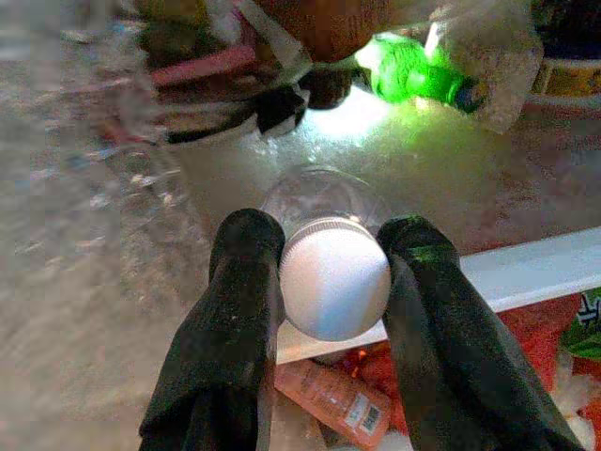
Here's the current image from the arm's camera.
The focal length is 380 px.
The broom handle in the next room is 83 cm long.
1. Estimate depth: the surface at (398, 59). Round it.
about 15 in
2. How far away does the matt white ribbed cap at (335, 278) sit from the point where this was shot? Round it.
about 3 in
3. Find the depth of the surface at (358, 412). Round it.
about 12 in
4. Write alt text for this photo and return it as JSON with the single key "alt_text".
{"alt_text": "A black two-fingered gripper around a white-capped clear container on a shelf, with a bright green bottle behind it and an orange-pink bottle with a barcode below."}
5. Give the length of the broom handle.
83 cm
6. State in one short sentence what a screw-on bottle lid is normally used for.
It is used to seal a container so its contents don't spill.
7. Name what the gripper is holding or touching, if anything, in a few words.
A clear container's white cap
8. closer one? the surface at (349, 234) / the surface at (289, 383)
the surface at (349, 234)
